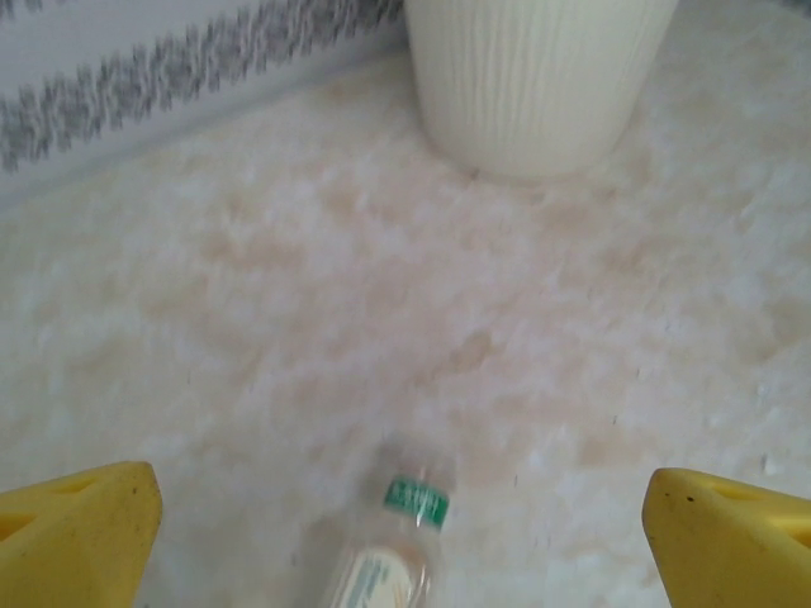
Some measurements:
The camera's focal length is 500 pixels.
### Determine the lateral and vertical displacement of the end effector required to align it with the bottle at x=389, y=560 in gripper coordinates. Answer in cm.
The in-plane displacement from the gripper axis to the bottle at x=389, y=560 amounts to 0.6 centimeters left and 17.7 centimeters down.

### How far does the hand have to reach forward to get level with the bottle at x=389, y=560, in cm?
The along-axis distance from the fingertips to the bottle at x=389, y=560 works out to 11.8 centimeters.

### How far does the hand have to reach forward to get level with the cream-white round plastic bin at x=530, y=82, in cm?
The along-axis distance from the fingertips to the cream-white round plastic bin at x=530, y=82 works out to 36.3 centimeters.

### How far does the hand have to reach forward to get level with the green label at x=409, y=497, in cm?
The along-axis distance from the fingertips to the green label at x=409, y=497 works out to 15.6 centimeters.

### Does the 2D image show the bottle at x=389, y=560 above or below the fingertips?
In the 2D image, the bottle at x=389, y=560 is below the fingertips.

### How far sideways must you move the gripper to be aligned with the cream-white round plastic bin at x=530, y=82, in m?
The lateral shift required before the jaws line up with the cream-white round plastic bin at x=530, y=82 is 0.102 meters right.

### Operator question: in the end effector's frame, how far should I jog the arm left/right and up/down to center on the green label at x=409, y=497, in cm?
In the gripper frame, pointing the fingers straight at the green label at x=409, y=497 calls for a shift of 0.6 centimeters right and 16.8 centimeters down.

